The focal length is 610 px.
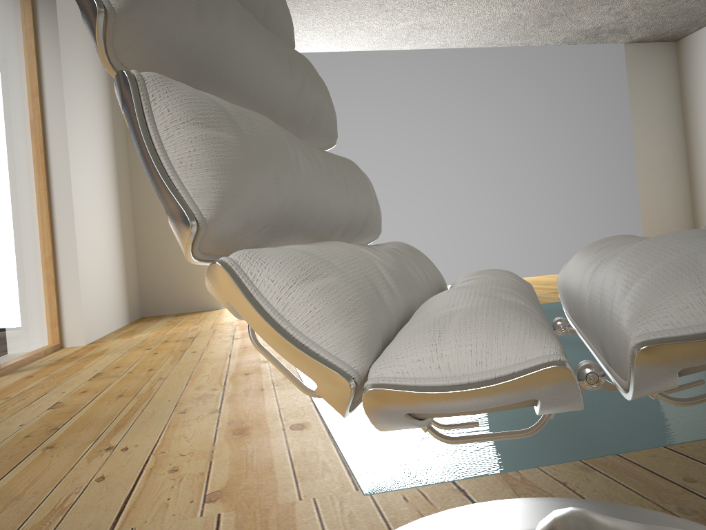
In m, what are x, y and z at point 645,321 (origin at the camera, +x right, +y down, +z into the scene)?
(0.16, 0.04, 0.34)

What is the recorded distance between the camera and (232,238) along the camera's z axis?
0.46 meters

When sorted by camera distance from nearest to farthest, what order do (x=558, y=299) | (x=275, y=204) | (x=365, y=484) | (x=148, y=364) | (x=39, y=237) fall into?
(x=275, y=204) < (x=365, y=484) < (x=148, y=364) < (x=39, y=237) < (x=558, y=299)

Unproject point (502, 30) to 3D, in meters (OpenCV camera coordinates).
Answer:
(1.46, -2.11, 5.98)

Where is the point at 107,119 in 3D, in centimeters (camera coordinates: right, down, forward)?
(-199, -103, 496)

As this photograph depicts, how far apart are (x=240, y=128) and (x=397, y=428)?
24cm

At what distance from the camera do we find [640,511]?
0.72 meters

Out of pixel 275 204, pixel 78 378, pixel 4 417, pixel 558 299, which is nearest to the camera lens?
pixel 275 204

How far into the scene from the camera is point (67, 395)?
208 centimetres

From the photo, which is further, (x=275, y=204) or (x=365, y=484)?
(x=365, y=484)

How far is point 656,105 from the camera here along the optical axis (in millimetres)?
6773

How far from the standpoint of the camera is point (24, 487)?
1163mm

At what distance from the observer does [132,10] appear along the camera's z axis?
0.43m

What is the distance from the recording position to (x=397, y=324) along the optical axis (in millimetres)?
473

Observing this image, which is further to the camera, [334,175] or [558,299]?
[558,299]

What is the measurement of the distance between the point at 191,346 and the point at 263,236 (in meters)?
2.79

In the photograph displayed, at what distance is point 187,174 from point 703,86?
7.41m

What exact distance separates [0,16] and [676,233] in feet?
11.8

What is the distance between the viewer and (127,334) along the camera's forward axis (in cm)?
412

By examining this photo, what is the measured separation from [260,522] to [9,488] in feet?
1.90

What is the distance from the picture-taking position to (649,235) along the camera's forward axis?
671 centimetres

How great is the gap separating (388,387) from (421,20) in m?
5.61
